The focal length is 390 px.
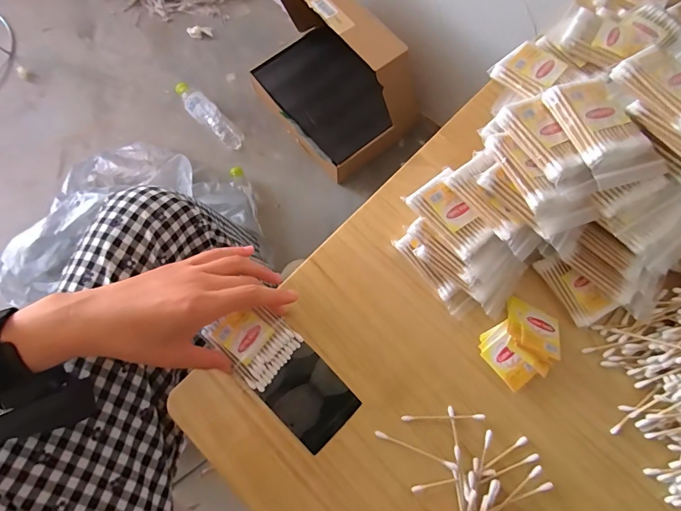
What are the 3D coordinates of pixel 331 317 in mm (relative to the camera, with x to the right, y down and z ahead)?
(-9, 59, 370)

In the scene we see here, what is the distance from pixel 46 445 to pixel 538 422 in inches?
16.36

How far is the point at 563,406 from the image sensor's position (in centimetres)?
35.4

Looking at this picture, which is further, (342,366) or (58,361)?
(342,366)

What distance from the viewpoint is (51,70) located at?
3.554ft

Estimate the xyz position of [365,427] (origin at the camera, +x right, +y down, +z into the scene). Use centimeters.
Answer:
(2.2, 15.2, 34.4)

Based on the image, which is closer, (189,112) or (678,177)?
(678,177)

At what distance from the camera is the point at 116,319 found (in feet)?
0.927

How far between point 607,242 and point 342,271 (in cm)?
23.9

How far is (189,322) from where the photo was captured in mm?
293

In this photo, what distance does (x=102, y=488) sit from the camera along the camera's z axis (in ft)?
1.040

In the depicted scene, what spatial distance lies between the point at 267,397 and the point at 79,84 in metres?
1.139

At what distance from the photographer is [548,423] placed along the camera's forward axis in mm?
348

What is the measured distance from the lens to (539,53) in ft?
1.164

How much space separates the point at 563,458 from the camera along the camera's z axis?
0.341m

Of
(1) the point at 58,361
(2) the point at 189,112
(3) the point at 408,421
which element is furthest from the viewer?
(2) the point at 189,112

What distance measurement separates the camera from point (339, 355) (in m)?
0.360

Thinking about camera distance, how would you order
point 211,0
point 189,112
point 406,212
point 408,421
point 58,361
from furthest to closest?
1. point 211,0
2. point 189,112
3. point 406,212
4. point 408,421
5. point 58,361

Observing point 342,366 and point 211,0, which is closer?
point 342,366

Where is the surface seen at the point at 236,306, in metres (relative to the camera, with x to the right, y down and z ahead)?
(-0.082, 0.040, 0.306)

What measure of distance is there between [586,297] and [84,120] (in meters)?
1.230

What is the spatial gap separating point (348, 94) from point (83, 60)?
30.24 inches

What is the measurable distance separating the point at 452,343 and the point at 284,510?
20.9 cm
